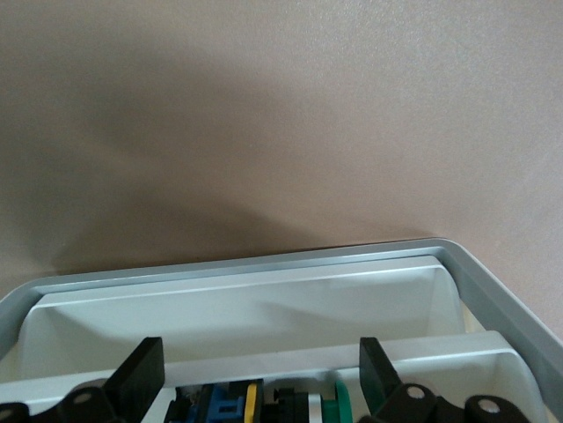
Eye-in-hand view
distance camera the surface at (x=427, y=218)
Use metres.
0.219
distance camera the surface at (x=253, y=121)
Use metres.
0.188
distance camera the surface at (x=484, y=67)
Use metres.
0.178
